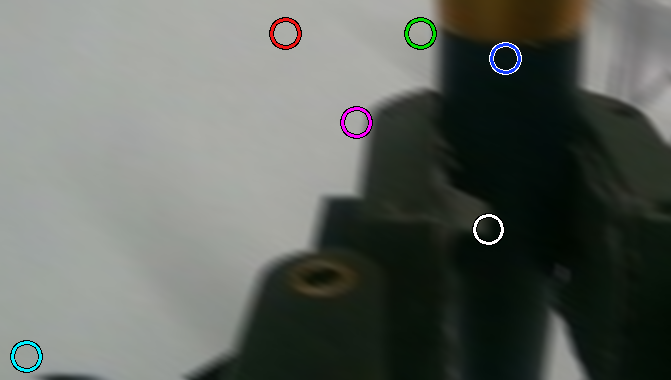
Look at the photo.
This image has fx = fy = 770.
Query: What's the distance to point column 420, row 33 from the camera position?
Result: 280 mm
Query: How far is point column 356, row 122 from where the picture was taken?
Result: 264 mm
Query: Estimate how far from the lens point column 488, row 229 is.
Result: 90 mm
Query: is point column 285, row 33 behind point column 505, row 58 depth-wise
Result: yes
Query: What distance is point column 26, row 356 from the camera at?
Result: 242 mm
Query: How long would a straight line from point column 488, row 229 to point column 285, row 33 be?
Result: 216 mm
